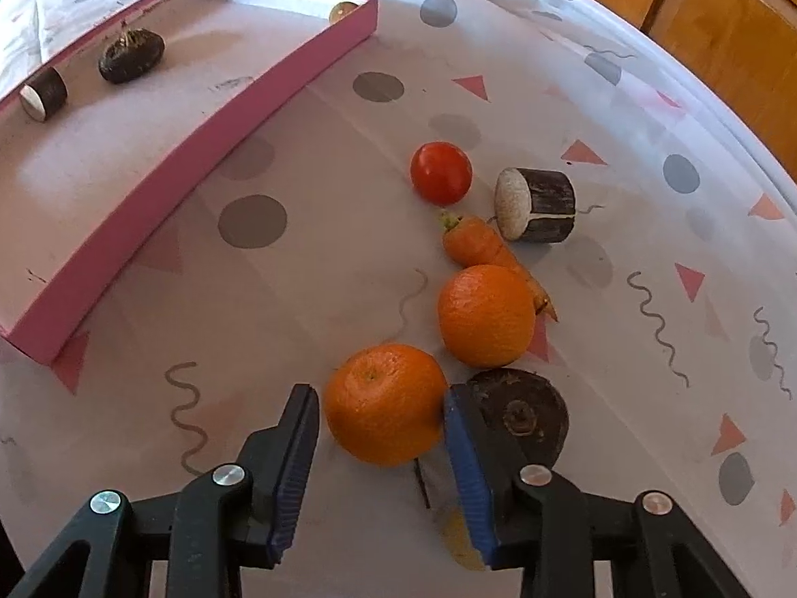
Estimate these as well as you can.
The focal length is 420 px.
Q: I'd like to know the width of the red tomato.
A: 0.028 meters
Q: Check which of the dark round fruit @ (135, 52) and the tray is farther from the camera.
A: The dark round fruit
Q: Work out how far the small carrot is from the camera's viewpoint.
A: 0.170 meters
